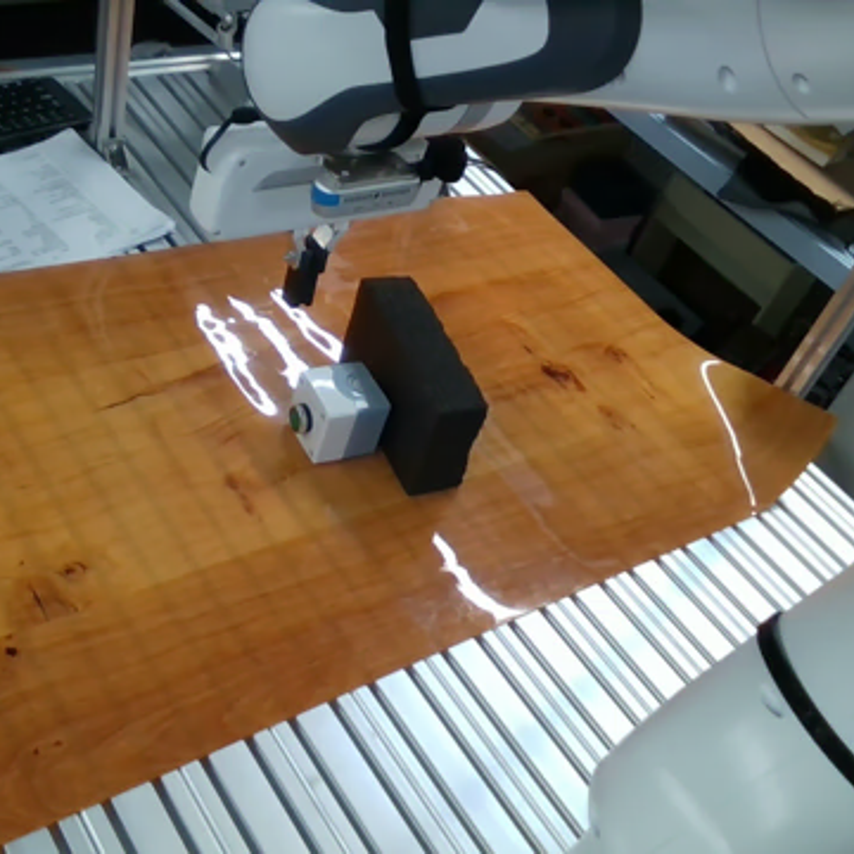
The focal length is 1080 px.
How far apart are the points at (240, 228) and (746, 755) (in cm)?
48.2
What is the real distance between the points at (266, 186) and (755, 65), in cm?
39.7
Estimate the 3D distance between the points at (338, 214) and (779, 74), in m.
0.426
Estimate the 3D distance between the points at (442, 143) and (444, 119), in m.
0.179
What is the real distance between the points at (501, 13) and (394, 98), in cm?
7.9
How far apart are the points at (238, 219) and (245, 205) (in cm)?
1.2
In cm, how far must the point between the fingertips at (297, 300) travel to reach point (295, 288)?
2.4
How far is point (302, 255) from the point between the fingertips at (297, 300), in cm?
5.6
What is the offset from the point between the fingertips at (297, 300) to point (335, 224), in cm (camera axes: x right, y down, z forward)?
3.3, -5.2, -5.4
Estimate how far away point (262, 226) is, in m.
0.774
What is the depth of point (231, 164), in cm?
72.2
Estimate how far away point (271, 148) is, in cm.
73.1
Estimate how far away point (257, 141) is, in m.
0.732
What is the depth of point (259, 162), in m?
0.730
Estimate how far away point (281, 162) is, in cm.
74.1
